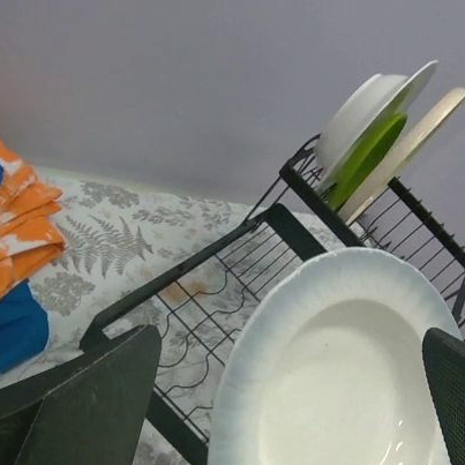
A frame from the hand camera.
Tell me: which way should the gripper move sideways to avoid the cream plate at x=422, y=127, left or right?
left
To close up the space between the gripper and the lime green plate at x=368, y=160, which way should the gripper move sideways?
right
